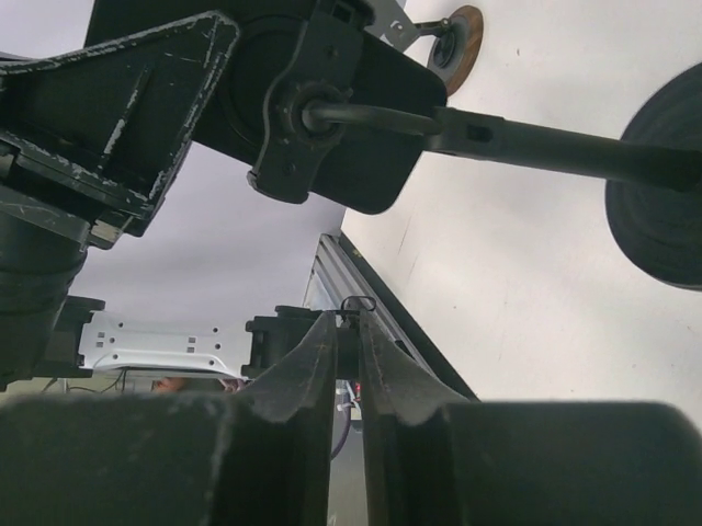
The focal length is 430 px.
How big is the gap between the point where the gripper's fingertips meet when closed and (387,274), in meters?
0.391

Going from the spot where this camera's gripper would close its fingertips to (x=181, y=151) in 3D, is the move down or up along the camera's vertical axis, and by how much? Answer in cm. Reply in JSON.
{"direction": "up", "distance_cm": 6.5}

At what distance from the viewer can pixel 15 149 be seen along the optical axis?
0.156 metres

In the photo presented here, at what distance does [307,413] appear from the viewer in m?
0.071

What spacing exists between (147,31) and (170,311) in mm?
684

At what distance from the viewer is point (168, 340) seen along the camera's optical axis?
45.5 centimetres

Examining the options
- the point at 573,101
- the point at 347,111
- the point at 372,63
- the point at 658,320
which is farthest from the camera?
the point at 573,101

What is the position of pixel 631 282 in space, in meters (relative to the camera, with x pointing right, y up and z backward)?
(0.163, -0.008, -0.248)

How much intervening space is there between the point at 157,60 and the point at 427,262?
337 millimetres

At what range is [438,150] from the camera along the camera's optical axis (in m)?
0.170

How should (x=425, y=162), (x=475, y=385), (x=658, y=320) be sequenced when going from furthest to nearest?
(x=425, y=162) → (x=475, y=385) → (x=658, y=320)

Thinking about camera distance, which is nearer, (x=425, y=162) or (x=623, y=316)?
(x=623, y=316)

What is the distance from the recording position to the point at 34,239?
17.3 centimetres

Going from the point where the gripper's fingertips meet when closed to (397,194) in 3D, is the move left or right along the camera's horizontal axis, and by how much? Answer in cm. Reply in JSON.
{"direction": "right", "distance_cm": 2.4}

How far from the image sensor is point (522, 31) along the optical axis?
36.3cm

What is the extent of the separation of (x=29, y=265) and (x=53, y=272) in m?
0.010

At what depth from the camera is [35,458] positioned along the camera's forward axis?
32 millimetres

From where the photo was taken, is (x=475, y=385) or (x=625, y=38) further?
(x=475, y=385)

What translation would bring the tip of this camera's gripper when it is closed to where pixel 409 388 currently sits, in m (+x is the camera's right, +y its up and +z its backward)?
(0.012, -0.005, 0.068)

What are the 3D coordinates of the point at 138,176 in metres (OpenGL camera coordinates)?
(-0.088, 0.038, -0.175)

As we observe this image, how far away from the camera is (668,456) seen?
0.031 m

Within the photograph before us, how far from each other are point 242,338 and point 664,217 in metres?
0.377

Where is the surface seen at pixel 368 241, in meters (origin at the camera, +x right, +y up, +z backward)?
(0.022, 0.038, -0.605)

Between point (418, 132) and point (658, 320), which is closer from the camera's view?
point (418, 132)

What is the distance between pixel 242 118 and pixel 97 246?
0.080 meters

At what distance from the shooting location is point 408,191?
20.24 inches

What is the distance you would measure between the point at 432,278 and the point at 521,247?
122 millimetres
